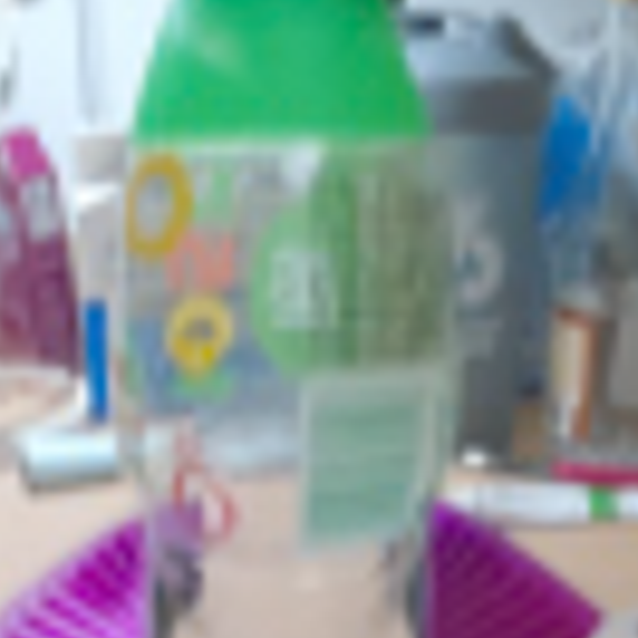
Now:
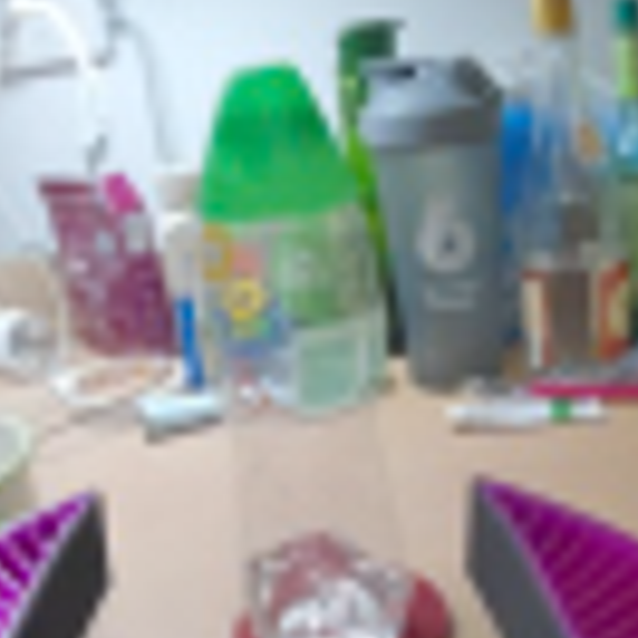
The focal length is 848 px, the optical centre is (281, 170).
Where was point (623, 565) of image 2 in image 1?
on the gripper
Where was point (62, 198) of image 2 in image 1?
out of view
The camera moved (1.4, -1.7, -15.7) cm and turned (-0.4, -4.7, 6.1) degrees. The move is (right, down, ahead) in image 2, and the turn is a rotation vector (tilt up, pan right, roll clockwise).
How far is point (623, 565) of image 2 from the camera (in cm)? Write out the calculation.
Same point in image 1: it moves with the camera, so can't triangulate
Estimated depth ≈ 10.7 cm
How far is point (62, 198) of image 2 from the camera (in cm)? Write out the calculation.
Same point in image 1: out of view, so can't triangulate
Estimated depth ≈ 68.3 cm
